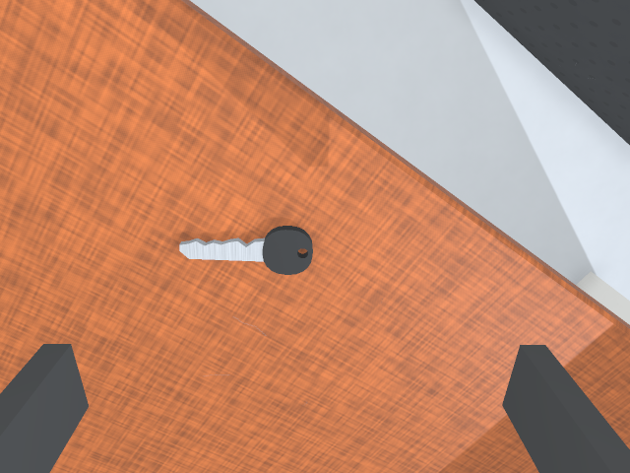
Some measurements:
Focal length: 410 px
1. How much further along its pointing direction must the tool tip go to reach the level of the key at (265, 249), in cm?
5.3 cm.
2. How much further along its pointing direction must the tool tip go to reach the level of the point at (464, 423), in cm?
5.7 cm.
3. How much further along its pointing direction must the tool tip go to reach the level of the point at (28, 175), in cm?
5.6 cm.
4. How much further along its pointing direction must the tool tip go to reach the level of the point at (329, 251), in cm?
5.7 cm.
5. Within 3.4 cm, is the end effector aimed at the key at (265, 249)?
Yes.
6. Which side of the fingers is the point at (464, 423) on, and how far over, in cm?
7.6 cm to the right.
